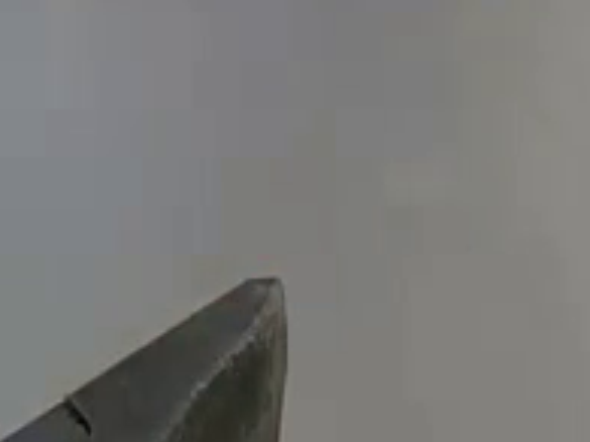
[request] For this image, determine the depth of point (531,152).
A. 28.3 cm B. 51.4 cm
[reply] A.
[request] Is point (301,428) out past 30 cm from the camera?
A. Yes B. No
[reply] B.
[request] distance camera point (49,62)
A. 31.0 cm B. 20.8 cm C. 46.1 cm D. 68.6 cm
[reply] A.
[request] How far is point (422,401) from me, looking through this camera?
A. 9.8 cm B. 6.1 cm C. 25.8 cm D. 15.9 cm
[reply] C.
[request] Can you estimate how far point (49,62) is from point (431,219)?
A. 12.6 cm B. 21.8 cm C. 37.5 cm D. 7.3 cm
[reply] A.
[request] Give me the depth of point (588,158).
A. 28.0 cm B. 15.4 cm
[reply] A.
[request] At what distance from the camera does point (403,237) appear?
A. 27.6 cm B. 13.4 cm C. 117.0 cm D. 56.9 cm
[reply] A.
[request] How far does point (531,152) sit from point (422,401)?
A. 3.9 cm B. 8.0 cm
[reply] B.
